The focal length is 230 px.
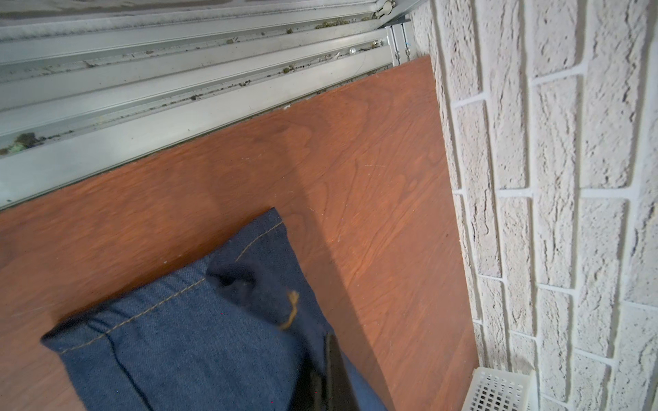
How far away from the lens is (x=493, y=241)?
42.8 cm

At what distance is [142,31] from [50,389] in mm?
222

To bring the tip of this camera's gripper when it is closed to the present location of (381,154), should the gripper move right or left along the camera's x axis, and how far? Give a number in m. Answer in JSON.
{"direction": "right", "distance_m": 0.074}

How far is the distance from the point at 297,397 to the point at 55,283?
14.4 centimetres

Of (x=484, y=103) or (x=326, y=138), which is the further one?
(x=484, y=103)

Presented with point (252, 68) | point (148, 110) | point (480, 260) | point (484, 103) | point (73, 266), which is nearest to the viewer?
point (73, 266)

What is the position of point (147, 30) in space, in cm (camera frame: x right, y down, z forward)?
(-13.4, -13.2, 17.7)

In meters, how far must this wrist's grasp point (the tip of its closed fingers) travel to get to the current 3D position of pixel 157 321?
0.112

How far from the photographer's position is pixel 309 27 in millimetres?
281

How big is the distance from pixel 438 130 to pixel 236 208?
35.3cm

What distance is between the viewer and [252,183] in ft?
0.606

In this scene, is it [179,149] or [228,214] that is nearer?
[179,149]

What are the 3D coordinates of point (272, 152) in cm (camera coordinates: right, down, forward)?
(-4.2, -4.8, 19.5)

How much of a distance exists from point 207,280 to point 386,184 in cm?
22.8

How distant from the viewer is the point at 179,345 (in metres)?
0.149

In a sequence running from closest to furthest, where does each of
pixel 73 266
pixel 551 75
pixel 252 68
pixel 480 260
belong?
pixel 73 266 → pixel 252 68 → pixel 551 75 → pixel 480 260

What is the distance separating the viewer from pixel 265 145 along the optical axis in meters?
0.190

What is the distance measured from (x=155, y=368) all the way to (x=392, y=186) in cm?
28.4

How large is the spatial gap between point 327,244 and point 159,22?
223 mm

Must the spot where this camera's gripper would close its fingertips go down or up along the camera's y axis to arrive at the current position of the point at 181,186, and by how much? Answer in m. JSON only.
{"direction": "up", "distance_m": 0.068}

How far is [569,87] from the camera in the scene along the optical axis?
0.277 m

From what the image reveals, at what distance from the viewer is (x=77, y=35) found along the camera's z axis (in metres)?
0.153

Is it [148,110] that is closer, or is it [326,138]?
[148,110]

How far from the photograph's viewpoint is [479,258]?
0.461 meters

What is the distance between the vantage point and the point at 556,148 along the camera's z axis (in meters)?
0.310

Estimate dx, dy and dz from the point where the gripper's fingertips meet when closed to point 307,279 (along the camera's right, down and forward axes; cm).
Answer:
(-1.4, 0.9, 13.0)

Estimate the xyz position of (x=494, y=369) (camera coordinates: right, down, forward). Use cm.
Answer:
(40.5, 34.2, 54.2)
